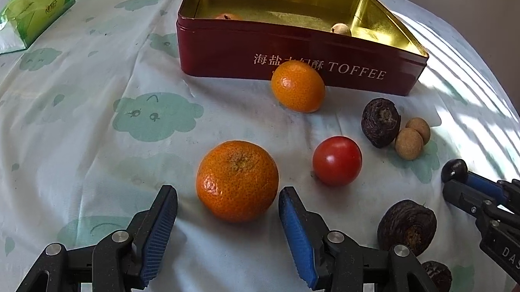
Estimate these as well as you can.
Of the red tomato at (337, 157) and the orange at (237, 178), which object has the smaller physical size? -> red tomato
To bring the orange at (237, 178) over to the dark wrinkled fruit at (380, 123), does the robot need to move it down or up in the image? -> up
The orange at (237, 178) doesn't move. Which way, right or left, does the red tomato at (337, 157) need to travel in the image to reach it? -> left
which way would the dark wrinkled fruit at (380, 123) have to go, left or right, to be in the middle of the frame horizontally? -> left
